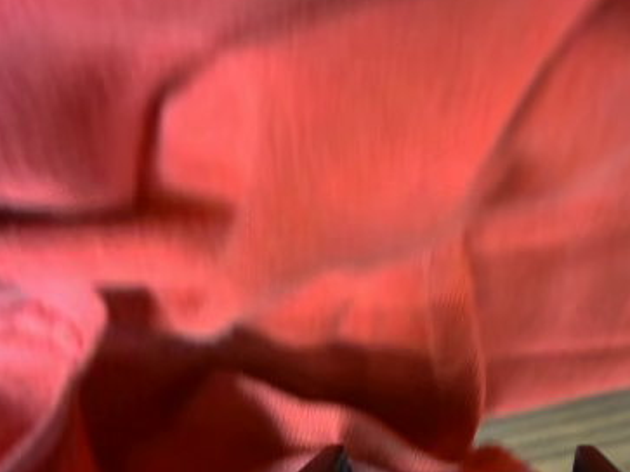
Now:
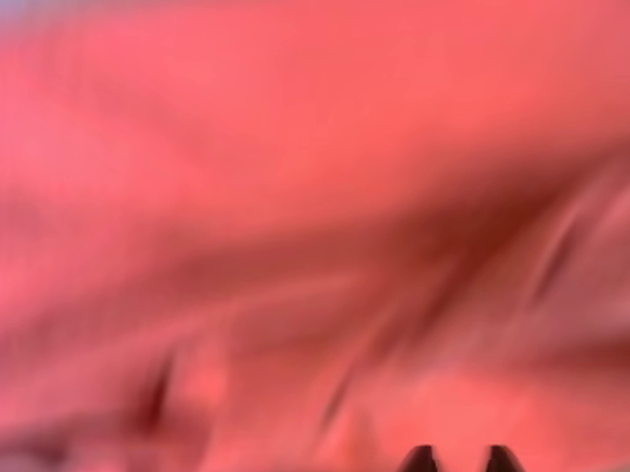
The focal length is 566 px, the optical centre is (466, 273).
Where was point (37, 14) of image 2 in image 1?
out of view
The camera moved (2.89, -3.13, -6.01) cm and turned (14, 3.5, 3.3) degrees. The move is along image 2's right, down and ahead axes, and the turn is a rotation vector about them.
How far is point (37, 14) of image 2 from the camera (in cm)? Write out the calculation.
Match in image 1: out of view, so can't triangulate
Depth by eye ≈ 10.4 cm
